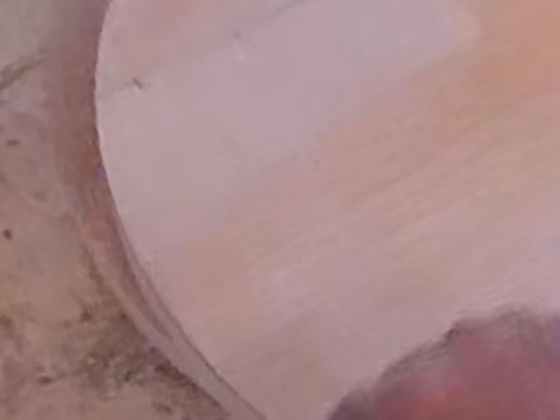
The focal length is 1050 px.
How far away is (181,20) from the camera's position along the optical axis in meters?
0.591

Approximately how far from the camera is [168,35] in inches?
23.07

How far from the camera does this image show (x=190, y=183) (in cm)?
54.9

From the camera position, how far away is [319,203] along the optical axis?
0.553m

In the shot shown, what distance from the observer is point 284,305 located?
0.530m

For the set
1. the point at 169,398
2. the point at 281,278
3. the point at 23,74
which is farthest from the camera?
the point at 23,74

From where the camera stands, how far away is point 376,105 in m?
0.581

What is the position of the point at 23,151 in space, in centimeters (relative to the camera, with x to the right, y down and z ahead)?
(-16.1, -3.6, 65.2)

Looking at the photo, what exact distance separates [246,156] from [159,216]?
6.0cm

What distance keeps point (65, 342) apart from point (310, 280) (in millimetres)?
161

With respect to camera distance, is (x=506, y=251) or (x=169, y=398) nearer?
(x=506, y=251)

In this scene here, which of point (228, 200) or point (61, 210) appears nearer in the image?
point (228, 200)

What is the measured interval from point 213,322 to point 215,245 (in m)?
0.041

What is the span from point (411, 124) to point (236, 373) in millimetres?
167

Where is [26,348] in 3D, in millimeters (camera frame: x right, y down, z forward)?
(-147, 80, 606)

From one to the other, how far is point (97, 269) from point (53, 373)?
66mm

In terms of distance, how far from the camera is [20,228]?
632 mm

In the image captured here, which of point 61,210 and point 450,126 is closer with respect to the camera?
point 450,126

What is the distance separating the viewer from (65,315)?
61.1 cm

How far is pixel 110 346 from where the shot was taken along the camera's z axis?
0.604 meters

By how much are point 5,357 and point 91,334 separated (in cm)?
5.1

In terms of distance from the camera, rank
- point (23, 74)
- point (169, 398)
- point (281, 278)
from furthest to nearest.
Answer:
point (23, 74) > point (169, 398) > point (281, 278)

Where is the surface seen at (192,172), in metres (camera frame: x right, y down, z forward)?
(-0.046, -0.019, 0.552)
